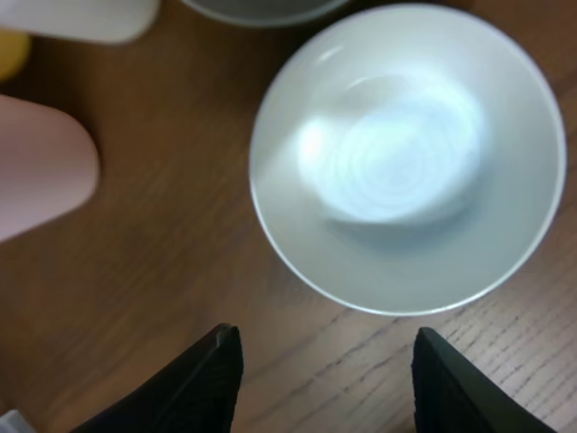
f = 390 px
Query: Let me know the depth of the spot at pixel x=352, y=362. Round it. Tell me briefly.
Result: 0.22 m, roughly.
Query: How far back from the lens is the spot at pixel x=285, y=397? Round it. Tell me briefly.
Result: About 0.23 m from the camera.
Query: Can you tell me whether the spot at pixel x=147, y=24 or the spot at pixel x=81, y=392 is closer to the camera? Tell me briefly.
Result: The spot at pixel x=147, y=24, I think.
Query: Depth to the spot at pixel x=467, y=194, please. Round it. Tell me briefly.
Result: About 0.18 m.
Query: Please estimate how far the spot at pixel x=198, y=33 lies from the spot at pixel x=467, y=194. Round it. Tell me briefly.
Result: It comes to 0.16 m.
